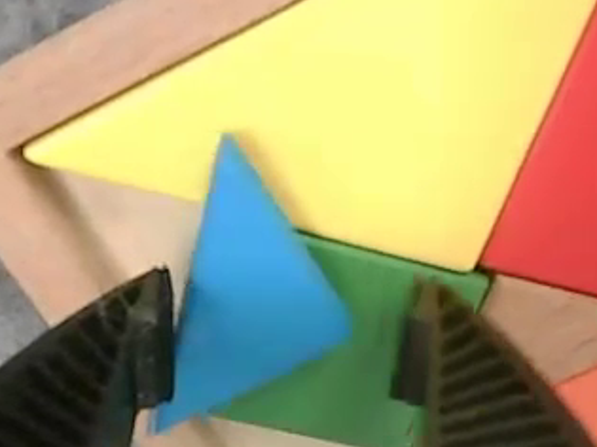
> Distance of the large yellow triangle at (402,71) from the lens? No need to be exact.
About 12 cm
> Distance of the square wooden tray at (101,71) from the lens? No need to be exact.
About 11 cm
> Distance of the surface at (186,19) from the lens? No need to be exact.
About 11 cm
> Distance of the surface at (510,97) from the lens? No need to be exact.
About 12 cm
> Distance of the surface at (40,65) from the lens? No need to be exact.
About 11 cm
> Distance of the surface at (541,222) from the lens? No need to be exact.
About 13 cm
